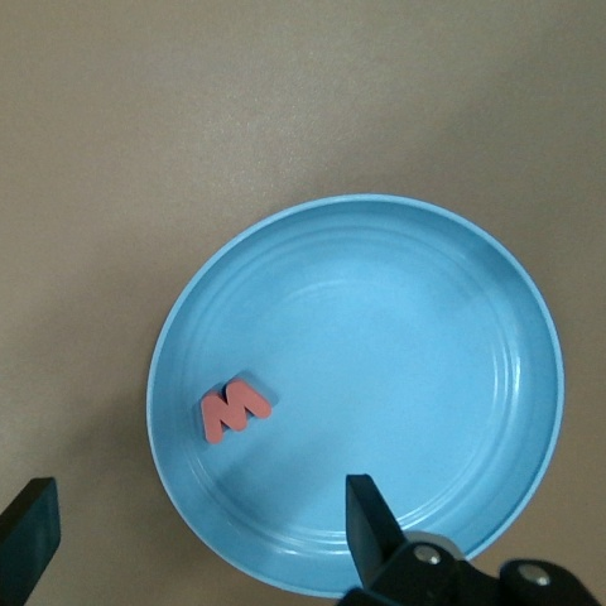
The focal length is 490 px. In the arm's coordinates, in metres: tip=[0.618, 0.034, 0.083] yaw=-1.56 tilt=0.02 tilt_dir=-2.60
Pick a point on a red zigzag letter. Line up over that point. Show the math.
Red zigzag letter: at (241, 398)
Where the gripper would land: (210, 404)
Error right in the image ~ 0.016 m
Error up in the image ~ 0.003 m
Image right, in the arm's axes = (cos(yaw), sin(yaw)) = (cos(-1.56), sin(-1.56)) = (0.011, -1.000)
Image up, in the arm's axes = (-sin(yaw), cos(yaw)) = (1.000, 0.011)
Move = error right * image right + error up * image up = 0.016 * (0.011, -1.000) + 0.003 * (1.000, 0.011) = (0.003, -0.016) m
Goal = tip + move = (0.618, 0.034) + (0.003, -0.016) = (0.621, 0.018) m
Length of the move = sqrt(0.003**2 + (-0.016)**2) = 0.016 m
Lined up to begin with (within 0.02 m)? 0.016 < 0.02, so yes
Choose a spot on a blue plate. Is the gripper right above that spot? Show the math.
Blue plate: at (393, 333)
Where the gripper would land: (210, 404)
Error right in the image ~ 0.092 m
Error up in the image ~ 0.032 m
Image right, in the arm's axes = (cos(yaw), sin(yaw)) = (cos(-1.56), sin(-1.56)) = (0.011, -1.000)
Image up, in the arm's axes = (-sin(yaw), cos(yaw)) = (1.000, 0.011)
Move = error right * image right + error up * image up = 0.092 * (0.011, -1.000) + 0.032 * (1.000, 0.011) = (0.033, -0.092) m
Goal = tip + move = (0.618, 0.034) + (0.033, -0.092) = (0.651, -0.058) m
Length of the move = sqrt(0.033**2 + (-0.092)**2) = 0.098 m
Lined up (within 0.02 m)? 0.098 >= 0.02, so no
